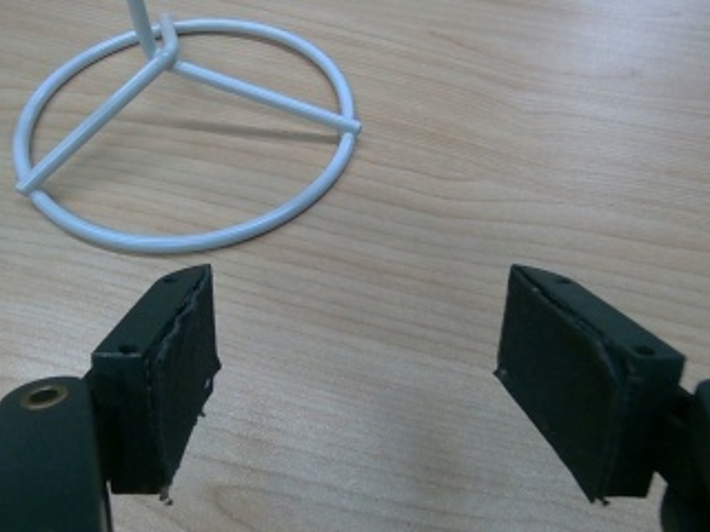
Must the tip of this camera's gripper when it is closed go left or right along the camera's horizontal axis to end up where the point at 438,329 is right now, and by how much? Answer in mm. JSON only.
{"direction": "right", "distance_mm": 25}

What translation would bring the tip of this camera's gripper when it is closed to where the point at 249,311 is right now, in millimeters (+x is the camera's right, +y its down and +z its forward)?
(-32, 8, 34)

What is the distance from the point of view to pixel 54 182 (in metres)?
0.169

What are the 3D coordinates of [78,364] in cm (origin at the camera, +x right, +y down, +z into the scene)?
(-7.9, 2.8, 13.2)

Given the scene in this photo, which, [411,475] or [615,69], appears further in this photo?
[615,69]

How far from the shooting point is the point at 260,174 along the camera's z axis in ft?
0.589

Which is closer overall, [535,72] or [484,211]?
[484,211]

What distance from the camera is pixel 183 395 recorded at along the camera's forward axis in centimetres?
7.6

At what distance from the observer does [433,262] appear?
16.3cm

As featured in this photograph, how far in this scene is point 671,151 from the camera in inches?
7.99

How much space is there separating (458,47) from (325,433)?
0.631 ft

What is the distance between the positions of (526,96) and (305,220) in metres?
0.120

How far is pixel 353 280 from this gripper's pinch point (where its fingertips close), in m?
0.044

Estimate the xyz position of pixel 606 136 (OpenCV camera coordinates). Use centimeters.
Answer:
(10.3, -5.3, 20.6)

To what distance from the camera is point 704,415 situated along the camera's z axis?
0.062 metres

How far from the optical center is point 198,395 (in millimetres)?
85

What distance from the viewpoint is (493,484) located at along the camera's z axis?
0.125m

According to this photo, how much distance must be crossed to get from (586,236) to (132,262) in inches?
6.13

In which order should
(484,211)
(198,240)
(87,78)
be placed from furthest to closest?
1. (87,78)
2. (484,211)
3. (198,240)

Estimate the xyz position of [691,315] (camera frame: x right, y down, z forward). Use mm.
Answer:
(105, 16, 159)

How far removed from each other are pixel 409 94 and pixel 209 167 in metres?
0.093

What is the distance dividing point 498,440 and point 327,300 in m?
0.062

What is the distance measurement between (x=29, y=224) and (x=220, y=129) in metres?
0.079

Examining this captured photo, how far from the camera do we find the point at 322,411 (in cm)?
13.2

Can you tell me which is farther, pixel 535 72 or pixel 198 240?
pixel 535 72

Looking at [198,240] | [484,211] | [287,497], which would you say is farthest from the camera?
[484,211]

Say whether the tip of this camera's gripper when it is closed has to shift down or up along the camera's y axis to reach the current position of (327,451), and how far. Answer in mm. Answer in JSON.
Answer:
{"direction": "down", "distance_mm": 42}
